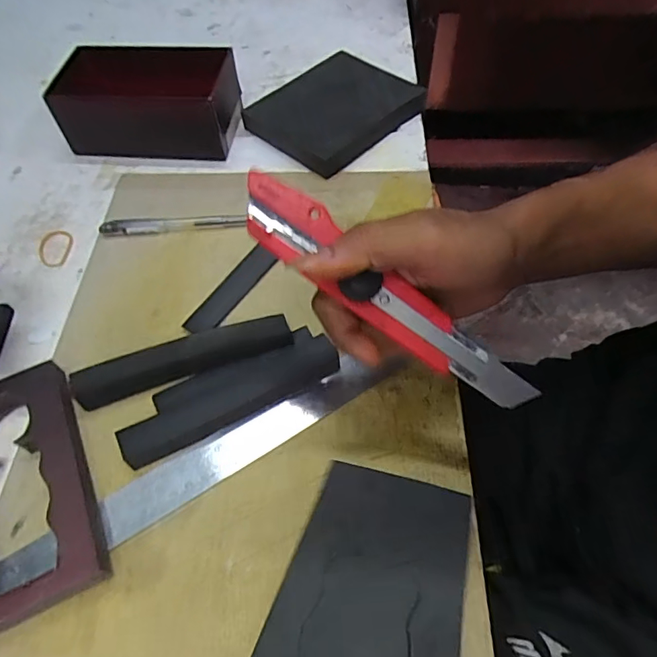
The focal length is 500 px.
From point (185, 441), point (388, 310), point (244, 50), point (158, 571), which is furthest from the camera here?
point (244, 50)

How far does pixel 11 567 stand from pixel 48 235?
0.277m

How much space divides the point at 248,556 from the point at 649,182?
0.332 m

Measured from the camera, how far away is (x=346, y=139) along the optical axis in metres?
0.463

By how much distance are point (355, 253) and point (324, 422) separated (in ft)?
0.457

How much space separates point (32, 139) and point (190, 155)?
0.188 m

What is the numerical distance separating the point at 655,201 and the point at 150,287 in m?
0.360

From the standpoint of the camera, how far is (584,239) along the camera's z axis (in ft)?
0.967

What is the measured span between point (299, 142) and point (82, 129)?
0.695 feet

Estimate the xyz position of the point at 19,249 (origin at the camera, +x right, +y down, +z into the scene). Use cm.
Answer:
(-26.9, -6.9, 43.3)

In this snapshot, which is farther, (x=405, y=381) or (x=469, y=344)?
(x=405, y=381)

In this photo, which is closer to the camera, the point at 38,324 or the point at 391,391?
the point at 391,391

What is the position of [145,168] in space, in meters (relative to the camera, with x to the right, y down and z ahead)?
(-0.181, -0.159, 0.492)

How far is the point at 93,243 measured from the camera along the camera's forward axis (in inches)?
16.83

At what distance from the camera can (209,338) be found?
1.126ft

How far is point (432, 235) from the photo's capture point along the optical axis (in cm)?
22.7

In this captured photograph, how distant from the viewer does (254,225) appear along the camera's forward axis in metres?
0.255

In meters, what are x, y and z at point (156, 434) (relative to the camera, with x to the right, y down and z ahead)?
(-0.108, 0.067, 0.314)

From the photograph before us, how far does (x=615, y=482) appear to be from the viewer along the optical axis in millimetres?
353

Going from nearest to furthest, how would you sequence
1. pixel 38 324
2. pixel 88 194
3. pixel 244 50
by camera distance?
pixel 38 324 < pixel 88 194 < pixel 244 50

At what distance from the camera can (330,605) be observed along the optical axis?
0.225 meters

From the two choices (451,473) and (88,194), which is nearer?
(451,473)

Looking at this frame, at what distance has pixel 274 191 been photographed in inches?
9.98
